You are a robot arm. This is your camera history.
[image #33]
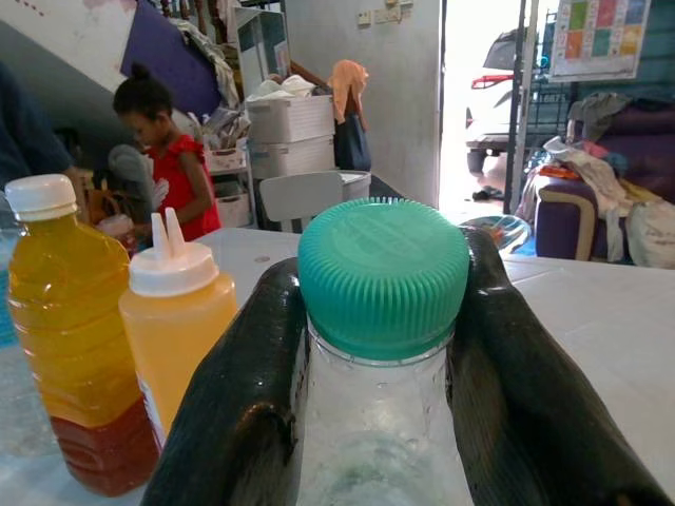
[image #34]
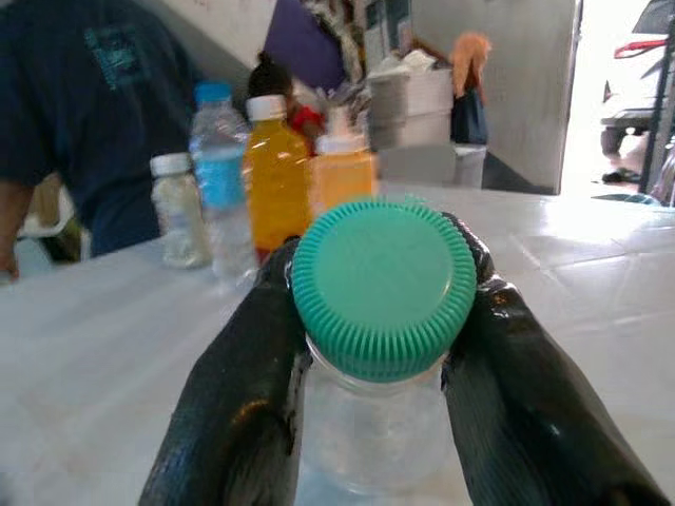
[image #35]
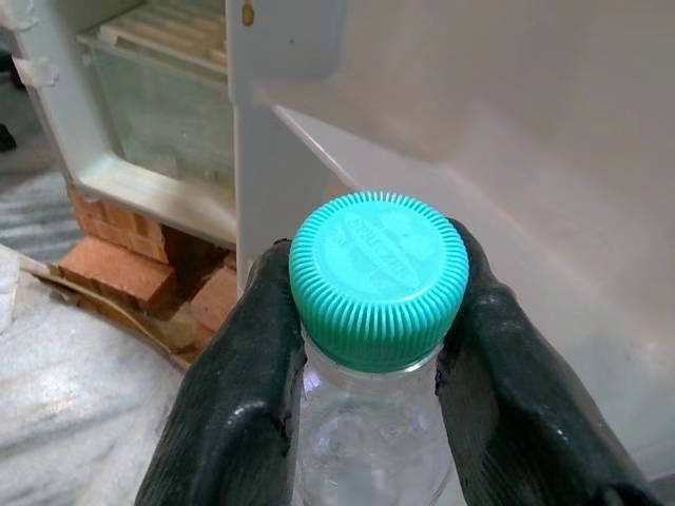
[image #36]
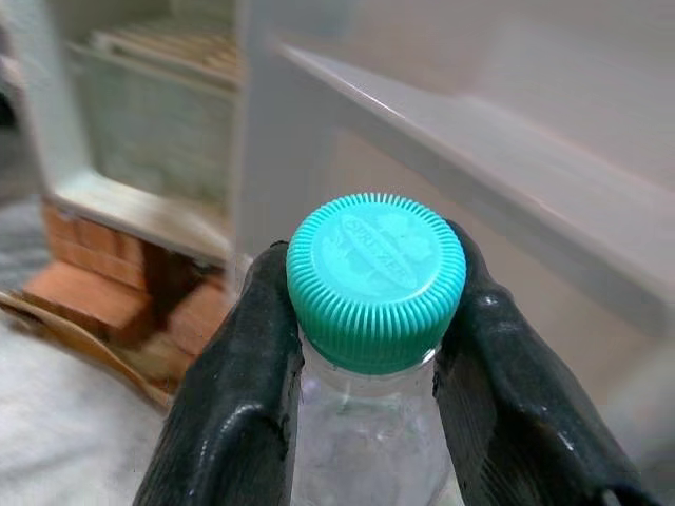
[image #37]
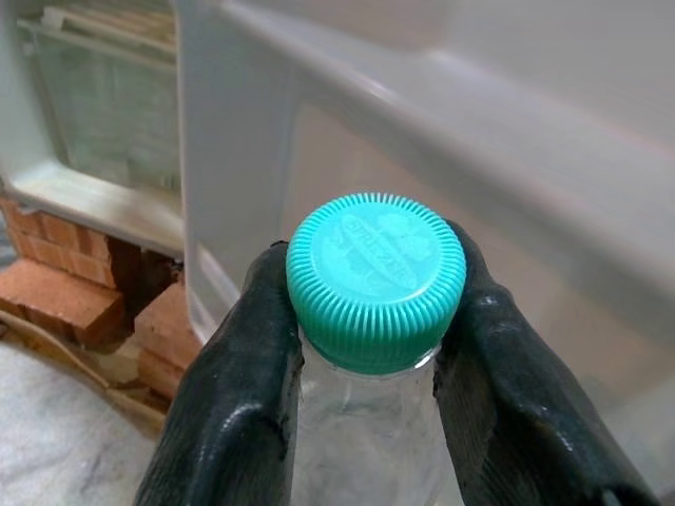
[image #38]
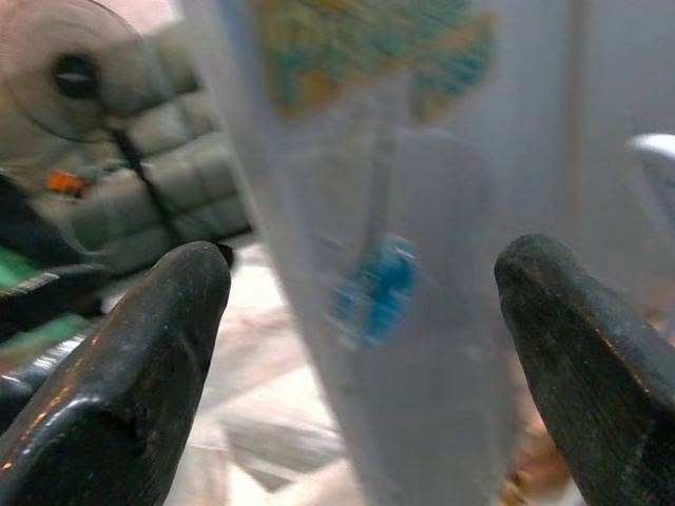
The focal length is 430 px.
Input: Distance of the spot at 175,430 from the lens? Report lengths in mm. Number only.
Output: 69
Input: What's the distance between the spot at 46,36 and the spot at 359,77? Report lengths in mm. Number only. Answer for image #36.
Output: 541
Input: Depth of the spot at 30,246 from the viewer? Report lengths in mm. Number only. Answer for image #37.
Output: 759
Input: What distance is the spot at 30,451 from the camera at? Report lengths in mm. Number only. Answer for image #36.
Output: 629
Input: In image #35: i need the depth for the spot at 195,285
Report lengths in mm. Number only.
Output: 921
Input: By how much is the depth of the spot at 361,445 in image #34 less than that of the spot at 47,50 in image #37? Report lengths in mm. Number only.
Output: 334
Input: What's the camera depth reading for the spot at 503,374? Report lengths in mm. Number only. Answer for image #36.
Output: 61
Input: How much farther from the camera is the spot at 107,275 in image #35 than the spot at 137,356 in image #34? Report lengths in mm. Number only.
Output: 475
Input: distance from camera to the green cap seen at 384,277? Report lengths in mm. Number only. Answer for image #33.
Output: 64
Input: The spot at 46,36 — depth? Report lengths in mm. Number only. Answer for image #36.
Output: 586
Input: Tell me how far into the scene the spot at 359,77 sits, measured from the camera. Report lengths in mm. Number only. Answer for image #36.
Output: 283
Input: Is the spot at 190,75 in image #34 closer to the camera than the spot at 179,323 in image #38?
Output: no
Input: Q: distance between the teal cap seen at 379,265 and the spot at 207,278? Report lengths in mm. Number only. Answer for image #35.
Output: 909
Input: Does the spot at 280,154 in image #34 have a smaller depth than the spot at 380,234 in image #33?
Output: no
